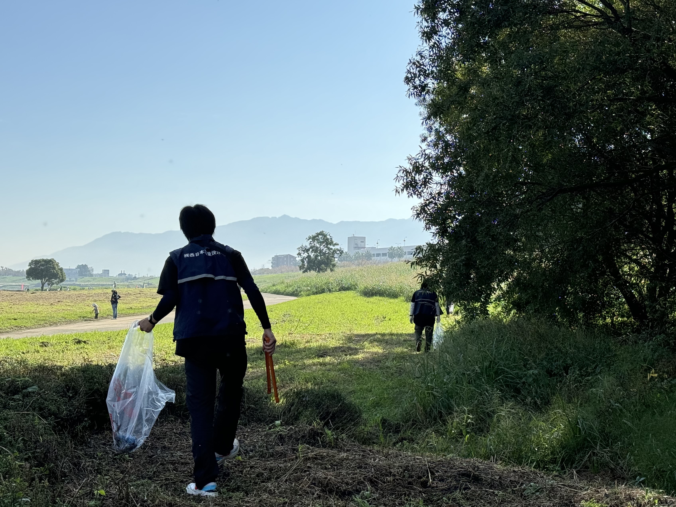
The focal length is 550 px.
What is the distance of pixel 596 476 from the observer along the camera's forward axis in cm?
487

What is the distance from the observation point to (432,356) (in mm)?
9445

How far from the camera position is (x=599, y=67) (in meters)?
7.55

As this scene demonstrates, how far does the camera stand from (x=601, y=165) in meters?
9.34

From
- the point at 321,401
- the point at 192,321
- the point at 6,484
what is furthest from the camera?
the point at 321,401

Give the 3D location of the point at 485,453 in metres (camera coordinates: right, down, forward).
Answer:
(1.44, 1.95, 5.34)

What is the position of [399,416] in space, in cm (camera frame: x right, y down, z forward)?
(78, 208, 696)

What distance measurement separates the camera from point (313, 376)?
980 cm

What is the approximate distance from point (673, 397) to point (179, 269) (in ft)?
18.6

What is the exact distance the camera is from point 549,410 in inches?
255

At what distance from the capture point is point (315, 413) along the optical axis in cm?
602

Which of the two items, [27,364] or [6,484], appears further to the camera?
[27,364]

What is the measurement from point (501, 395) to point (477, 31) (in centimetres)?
605

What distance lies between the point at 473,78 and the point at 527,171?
1983 mm

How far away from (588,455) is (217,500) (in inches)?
141

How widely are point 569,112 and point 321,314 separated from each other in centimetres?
1916

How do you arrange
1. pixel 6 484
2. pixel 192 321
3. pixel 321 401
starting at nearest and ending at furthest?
pixel 6 484
pixel 192 321
pixel 321 401

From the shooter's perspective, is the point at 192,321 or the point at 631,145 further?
the point at 631,145

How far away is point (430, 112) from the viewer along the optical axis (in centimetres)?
1135

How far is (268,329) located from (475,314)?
682 centimetres

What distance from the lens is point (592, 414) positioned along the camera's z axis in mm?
5852

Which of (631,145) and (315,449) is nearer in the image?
(315,449)

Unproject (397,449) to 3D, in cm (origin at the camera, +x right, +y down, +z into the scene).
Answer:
(57, 190, 530)
